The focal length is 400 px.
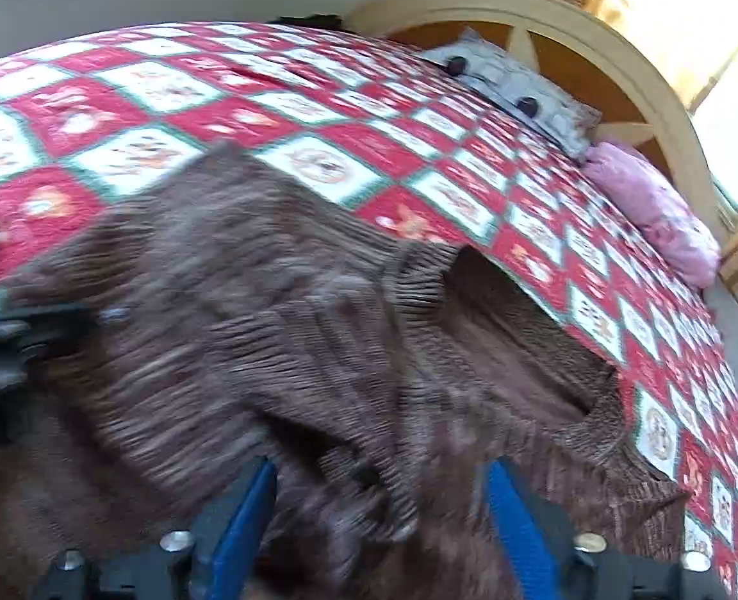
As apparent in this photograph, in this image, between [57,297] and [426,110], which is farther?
[426,110]

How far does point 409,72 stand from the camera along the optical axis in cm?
80.8

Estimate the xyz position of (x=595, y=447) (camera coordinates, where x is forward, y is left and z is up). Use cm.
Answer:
(19.9, -13.9, -8.6)

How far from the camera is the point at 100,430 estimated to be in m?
0.105

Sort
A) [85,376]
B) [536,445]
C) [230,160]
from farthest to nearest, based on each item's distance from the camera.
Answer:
[230,160], [536,445], [85,376]

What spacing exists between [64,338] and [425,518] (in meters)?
0.154

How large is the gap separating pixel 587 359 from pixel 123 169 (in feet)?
1.051

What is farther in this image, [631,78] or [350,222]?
[631,78]

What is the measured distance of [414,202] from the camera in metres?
0.312

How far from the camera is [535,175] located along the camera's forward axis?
61.1 centimetres

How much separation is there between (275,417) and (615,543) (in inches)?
7.67

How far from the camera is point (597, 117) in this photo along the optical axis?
1.190 meters

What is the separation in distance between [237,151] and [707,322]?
1112 mm

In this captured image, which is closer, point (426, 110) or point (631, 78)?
point (426, 110)

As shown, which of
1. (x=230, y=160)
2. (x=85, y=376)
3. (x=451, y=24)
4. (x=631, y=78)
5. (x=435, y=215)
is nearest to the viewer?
(x=85, y=376)

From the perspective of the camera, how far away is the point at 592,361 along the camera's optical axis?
22.7cm

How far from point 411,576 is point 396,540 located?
15mm

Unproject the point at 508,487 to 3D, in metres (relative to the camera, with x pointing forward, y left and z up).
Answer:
(0.084, -0.034, -0.045)

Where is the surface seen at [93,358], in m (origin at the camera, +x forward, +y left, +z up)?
(0.121, 0.104, -0.018)

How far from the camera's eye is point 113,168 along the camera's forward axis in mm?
202

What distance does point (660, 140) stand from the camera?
110.3 centimetres

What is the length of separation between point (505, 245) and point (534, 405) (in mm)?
172

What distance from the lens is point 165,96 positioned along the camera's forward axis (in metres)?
0.289
